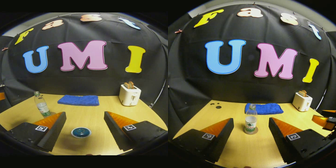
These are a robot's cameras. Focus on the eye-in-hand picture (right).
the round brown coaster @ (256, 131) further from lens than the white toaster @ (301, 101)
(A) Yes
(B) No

B

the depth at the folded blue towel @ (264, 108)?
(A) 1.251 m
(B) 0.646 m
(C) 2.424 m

B

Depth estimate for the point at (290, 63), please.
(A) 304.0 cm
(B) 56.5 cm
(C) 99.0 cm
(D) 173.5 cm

B

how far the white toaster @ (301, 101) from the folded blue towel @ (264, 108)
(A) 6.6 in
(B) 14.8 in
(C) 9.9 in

B

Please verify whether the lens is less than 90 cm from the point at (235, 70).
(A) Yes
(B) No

A

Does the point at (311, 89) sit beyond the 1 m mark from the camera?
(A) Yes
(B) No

B

